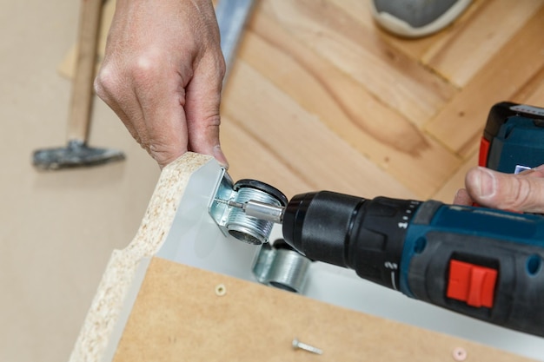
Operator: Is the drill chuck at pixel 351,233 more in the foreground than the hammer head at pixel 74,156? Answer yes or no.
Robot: yes
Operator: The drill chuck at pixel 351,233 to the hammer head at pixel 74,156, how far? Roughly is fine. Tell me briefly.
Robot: approx 0.59 metres
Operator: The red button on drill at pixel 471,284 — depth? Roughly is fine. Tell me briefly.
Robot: 0.49 metres or so.
